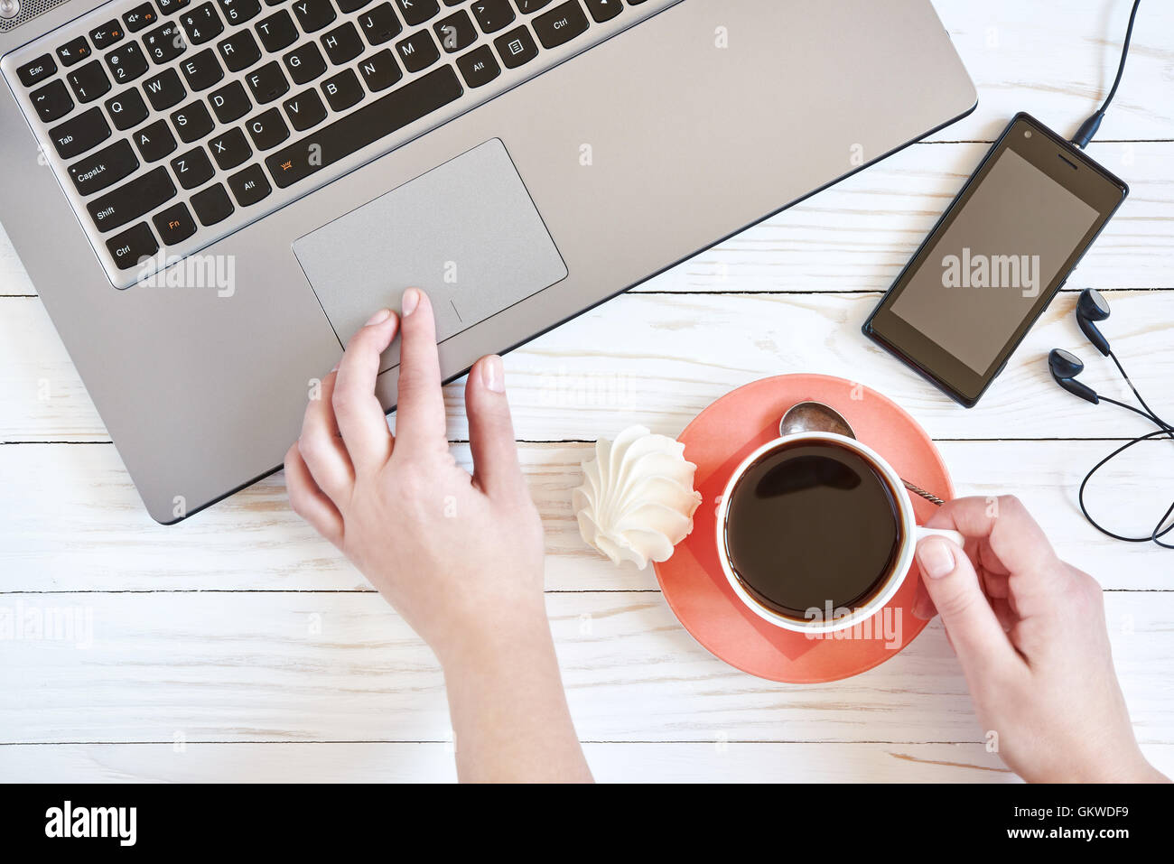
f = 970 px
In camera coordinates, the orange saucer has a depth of 46 cm.
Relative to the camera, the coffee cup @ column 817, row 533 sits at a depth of 42 cm.
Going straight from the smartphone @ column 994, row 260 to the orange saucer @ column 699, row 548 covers 20 cm.
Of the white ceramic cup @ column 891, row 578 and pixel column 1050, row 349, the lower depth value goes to the white ceramic cup @ column 891, row 578.
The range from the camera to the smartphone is 47 cm.
